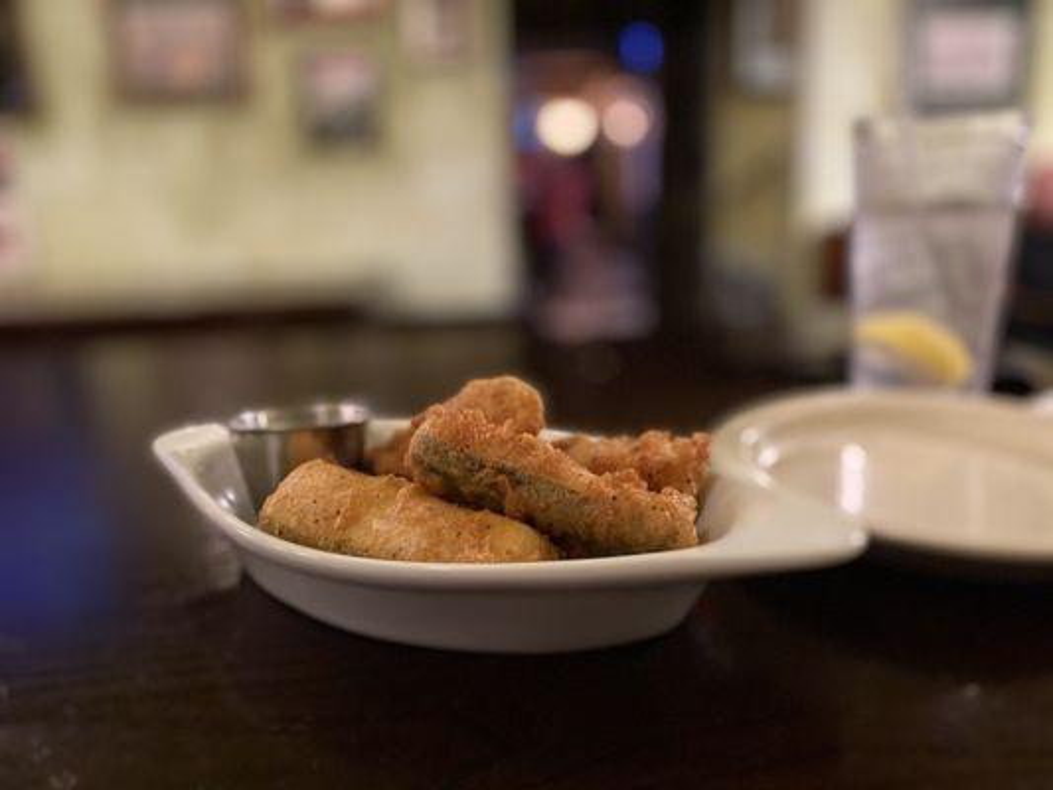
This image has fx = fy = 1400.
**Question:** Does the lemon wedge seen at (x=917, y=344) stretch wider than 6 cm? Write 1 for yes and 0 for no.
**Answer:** 0

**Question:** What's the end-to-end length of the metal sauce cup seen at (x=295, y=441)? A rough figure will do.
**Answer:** about 5 cm

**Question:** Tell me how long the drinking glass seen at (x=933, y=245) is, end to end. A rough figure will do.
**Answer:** about 16 cm

